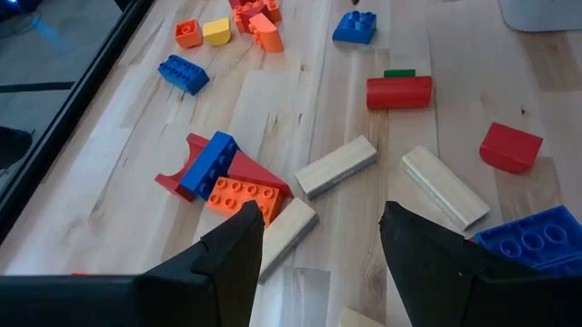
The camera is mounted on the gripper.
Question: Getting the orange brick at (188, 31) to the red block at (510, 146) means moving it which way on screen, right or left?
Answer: Right

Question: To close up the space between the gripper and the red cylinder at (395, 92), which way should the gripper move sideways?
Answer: Right

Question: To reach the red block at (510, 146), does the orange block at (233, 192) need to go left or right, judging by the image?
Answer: Right

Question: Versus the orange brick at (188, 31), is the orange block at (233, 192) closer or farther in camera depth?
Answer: Closer

